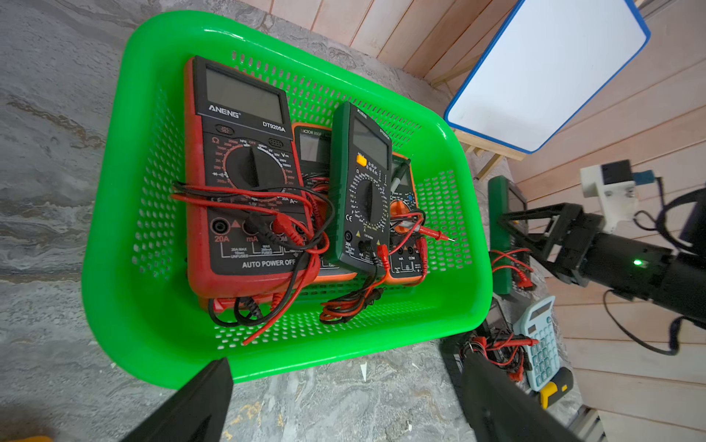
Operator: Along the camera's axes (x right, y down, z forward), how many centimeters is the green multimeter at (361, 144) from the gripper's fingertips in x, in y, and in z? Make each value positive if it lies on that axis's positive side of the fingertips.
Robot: [1.6, -13.2, 17.2]
